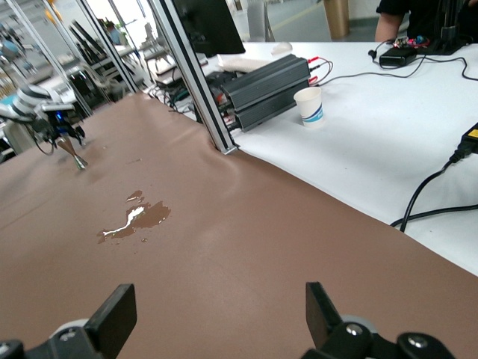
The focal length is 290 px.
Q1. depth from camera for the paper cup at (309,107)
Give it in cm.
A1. 71.2 cm

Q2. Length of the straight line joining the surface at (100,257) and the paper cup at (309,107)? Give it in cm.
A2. 59.3 cm

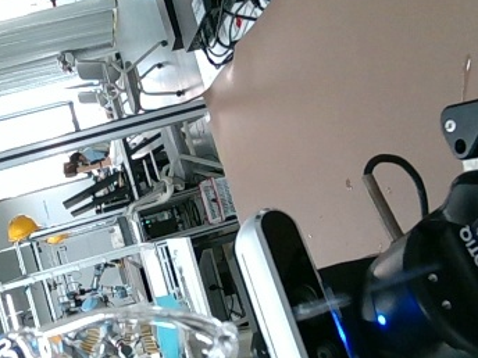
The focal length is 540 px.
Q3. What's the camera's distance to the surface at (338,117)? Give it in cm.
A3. 78.5 cm

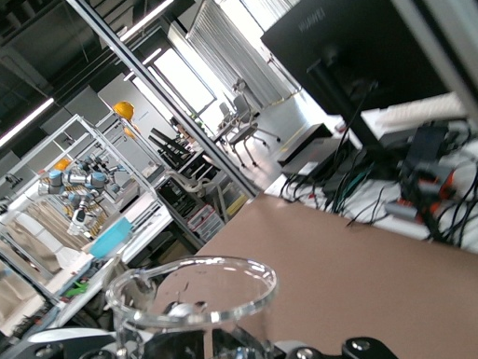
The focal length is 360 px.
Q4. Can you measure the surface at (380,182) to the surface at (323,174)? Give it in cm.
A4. 23.2 cm

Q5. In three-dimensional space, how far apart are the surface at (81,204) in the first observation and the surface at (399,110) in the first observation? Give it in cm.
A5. 88.8 cm

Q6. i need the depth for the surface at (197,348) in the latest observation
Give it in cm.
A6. 9.5 cm

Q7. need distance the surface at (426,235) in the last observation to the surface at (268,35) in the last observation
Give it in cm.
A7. 63.8 cm

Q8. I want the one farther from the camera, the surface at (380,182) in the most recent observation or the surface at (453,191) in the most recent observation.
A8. the surface at (380,182) in the most recent observation

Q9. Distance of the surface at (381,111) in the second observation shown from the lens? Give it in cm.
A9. 68.3 cm

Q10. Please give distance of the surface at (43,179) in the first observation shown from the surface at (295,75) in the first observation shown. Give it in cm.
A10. 101.2 cm

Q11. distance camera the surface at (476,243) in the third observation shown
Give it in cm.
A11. 54.8 cm

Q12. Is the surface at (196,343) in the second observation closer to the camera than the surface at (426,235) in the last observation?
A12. yep

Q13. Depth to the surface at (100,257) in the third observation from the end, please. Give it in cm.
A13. 62.0 cm

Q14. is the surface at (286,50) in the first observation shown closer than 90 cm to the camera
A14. nope

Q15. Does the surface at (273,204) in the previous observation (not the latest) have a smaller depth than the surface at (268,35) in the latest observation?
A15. nope

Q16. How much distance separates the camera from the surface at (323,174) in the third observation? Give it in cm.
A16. 109.7 cm

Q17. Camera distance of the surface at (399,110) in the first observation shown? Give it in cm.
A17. 67.7 cm

